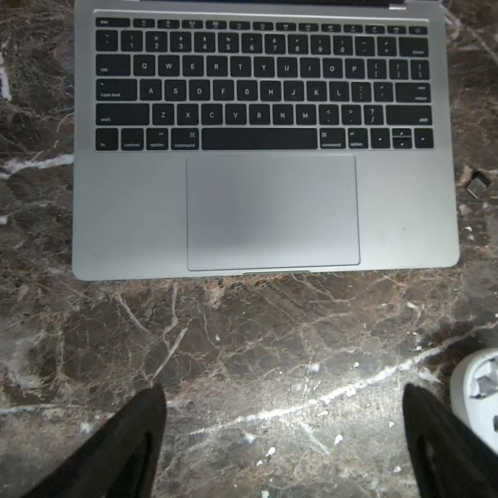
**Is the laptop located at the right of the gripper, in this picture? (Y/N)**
N

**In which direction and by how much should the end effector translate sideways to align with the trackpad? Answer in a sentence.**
The horizontal offset in the image from the tool tip to the trackpad is 9 mm left.

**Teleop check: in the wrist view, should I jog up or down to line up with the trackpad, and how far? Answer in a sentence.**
Looking through the wrist camera, the vertical separation between the gripper's forward line and the trackpad is 9 mm up.

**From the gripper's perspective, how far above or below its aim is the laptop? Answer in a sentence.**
Seen from the wrist camera, the laptop sits off the gripper axis vertically, at 48 mm up.

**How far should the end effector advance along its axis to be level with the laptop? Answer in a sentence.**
Along the tool axis, the laptop sits beyond the tool tip by 169 mm.

